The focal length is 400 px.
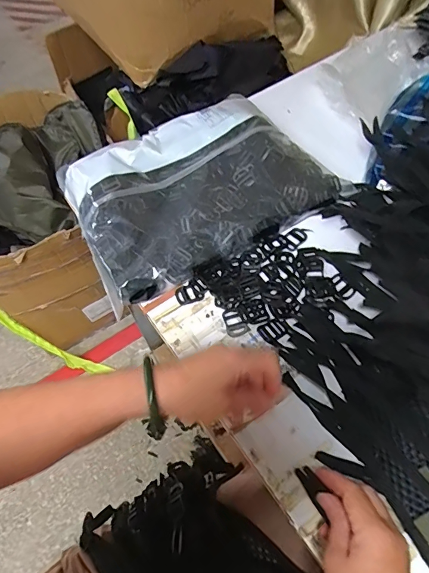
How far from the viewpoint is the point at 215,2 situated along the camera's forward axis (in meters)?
0.89

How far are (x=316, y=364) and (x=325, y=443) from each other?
8.4 cm

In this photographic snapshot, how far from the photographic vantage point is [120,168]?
1.856 ft

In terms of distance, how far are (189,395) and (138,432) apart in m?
0.89

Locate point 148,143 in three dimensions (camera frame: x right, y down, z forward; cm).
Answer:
(-9.5, -20.7, 58.6)

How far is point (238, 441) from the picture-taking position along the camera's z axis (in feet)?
1.45

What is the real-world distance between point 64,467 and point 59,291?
1.595ft

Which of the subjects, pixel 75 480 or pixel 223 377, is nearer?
pixel 223 377

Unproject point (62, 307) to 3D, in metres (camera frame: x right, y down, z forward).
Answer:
(-0.414, 0.058, 1.099)

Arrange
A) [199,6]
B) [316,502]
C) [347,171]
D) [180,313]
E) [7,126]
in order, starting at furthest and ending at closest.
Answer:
1. [7,126]
2. [199,6]
3. [347,171]
4. [180,313]
5. [316,502]

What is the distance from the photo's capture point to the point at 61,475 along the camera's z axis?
1.10 meters

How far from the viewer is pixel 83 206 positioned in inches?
21.88

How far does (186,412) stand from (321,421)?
17.3 cm

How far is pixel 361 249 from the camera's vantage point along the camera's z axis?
540mm

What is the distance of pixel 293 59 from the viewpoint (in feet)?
3.54

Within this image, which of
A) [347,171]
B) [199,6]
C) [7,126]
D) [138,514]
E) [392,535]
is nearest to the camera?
[392,535]

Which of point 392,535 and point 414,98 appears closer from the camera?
point 392,535

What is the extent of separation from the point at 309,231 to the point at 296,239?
23 millimetres

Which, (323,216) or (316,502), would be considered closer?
(316,502)

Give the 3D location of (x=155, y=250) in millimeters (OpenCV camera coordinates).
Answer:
(-77, -47, 532)

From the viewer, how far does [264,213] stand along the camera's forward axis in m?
0.54

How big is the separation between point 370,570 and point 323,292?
30.1 centimetres

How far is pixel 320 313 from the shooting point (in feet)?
1.60
